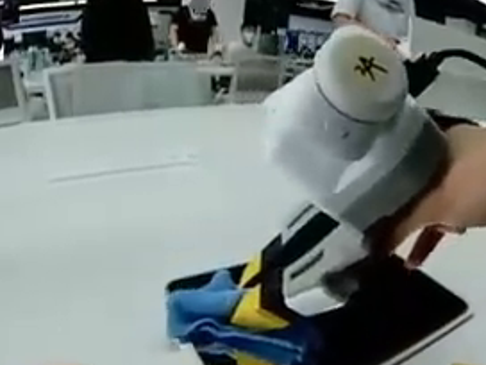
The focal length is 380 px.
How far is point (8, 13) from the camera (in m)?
2.05
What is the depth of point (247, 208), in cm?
48.5
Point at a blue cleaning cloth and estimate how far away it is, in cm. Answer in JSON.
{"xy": [201, 312], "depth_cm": 25.6}
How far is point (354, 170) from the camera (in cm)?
15.6
